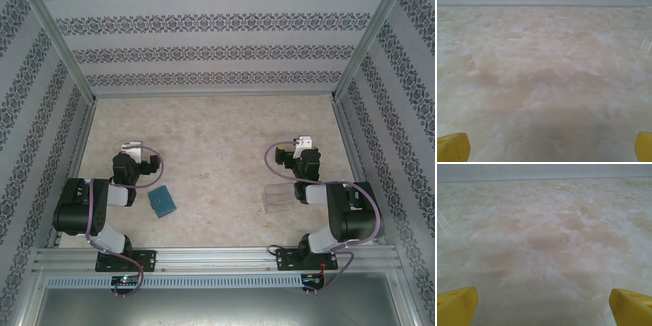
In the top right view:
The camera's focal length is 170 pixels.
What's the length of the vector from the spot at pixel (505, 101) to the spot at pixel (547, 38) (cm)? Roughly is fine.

Straight line: 15 centimetres.

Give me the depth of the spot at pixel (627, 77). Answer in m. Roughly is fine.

0.24 metres, roughly.

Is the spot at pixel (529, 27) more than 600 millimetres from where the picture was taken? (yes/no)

No

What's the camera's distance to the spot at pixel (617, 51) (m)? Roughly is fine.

Close to 0.28 metres.

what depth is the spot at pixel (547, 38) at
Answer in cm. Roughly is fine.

Roughly 31 centimetres.

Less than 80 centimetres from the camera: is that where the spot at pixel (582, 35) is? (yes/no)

Yes

